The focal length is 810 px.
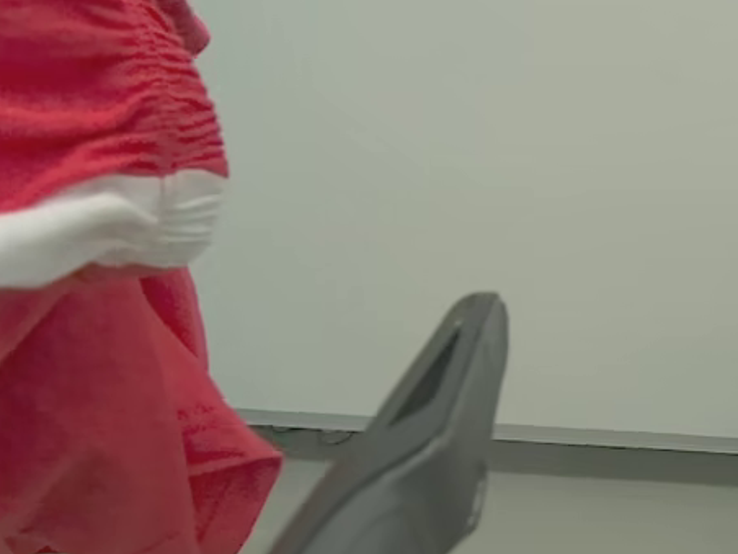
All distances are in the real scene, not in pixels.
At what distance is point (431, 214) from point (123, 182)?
24.78 inches

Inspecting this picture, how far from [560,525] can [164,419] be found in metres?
0.691

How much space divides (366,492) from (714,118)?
2.121ft

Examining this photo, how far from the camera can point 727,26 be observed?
23.89 inches

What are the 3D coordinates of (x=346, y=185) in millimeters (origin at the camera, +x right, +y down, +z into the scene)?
(-18, -85, 794)

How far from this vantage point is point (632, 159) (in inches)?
26.88

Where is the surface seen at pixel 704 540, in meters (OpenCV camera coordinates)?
(0.322, 0.266, 0.746)

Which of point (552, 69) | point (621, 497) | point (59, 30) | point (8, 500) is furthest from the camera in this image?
point (621, 497)

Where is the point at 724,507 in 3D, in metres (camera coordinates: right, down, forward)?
(0.359, 0.246, 0.779)

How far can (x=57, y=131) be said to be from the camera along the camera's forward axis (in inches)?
5.96

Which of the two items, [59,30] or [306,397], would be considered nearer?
[59,30]

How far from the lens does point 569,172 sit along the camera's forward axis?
2.326 ft

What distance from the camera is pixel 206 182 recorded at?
16.7 centimetres

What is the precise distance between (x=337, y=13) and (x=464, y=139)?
5.91 inches

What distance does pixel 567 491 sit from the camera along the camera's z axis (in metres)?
0.848

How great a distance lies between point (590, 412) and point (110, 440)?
0.685m

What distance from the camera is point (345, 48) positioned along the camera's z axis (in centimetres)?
73.8

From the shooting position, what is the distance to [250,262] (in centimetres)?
86.9

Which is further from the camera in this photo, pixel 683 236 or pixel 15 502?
pixel 683 236

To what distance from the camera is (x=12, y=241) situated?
144 mm

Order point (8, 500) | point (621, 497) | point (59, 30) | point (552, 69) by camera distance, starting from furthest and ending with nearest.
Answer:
point (621, 497)
point (552, 69)
point (8, 500)
point (59, 30)

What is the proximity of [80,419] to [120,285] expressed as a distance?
2.8 cm

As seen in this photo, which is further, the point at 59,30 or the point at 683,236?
the point at 683,236
